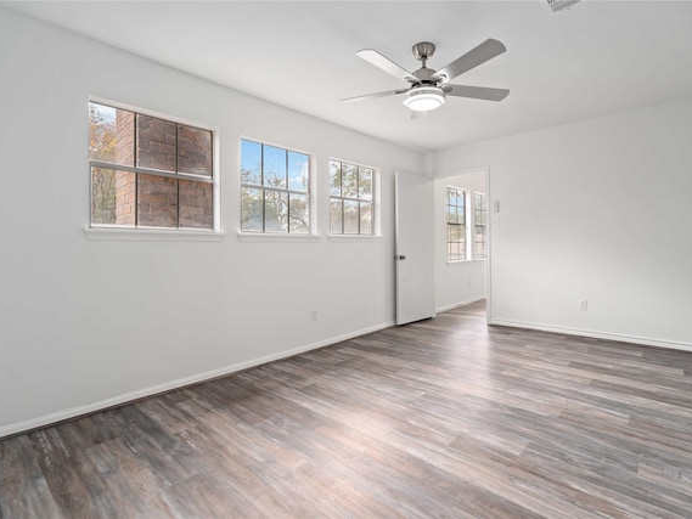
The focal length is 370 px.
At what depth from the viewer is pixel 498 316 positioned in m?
5.31

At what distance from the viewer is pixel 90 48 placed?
2767 mm

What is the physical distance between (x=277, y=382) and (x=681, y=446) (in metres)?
2.82

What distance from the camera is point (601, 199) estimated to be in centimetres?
436

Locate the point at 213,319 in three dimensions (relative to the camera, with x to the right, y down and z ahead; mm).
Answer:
(-1211, 547, 3449)

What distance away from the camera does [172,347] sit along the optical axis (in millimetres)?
3184

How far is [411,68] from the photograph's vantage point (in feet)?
10.1

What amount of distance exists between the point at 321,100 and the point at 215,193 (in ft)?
4.75

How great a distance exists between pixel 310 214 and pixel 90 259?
2224 mm

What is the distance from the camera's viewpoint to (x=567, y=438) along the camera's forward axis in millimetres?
2167

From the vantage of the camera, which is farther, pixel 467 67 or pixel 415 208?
pixel 415 208

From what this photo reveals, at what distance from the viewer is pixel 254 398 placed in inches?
116

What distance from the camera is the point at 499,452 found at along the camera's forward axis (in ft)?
6.69

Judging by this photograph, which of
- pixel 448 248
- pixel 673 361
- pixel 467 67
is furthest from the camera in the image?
pixel 448 248

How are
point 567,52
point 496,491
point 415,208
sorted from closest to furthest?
1. point 496,491
2. point 567,52
3. point 415,208

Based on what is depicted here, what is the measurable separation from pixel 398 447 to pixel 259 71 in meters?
3.10

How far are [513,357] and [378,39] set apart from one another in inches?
127

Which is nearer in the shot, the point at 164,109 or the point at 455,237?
the point at 164,109

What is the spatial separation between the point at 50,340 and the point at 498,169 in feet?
17.4

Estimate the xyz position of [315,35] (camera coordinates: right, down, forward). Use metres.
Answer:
(-0.21, -1.60, 2.65)

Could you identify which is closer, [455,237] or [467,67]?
[467,67]

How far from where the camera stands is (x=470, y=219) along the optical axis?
25.1ft

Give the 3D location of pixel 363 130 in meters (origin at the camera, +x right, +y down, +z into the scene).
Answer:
(0.23, -1.70, 4.85)
